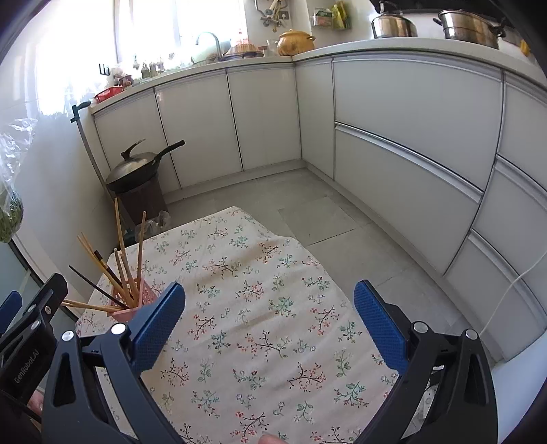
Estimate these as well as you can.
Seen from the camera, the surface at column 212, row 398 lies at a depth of 23.5cm.
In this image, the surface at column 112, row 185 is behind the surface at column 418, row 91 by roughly 35.7cm.
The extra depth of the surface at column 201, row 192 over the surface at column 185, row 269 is 85.9cm.
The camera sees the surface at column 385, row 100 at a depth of 54.7cm.
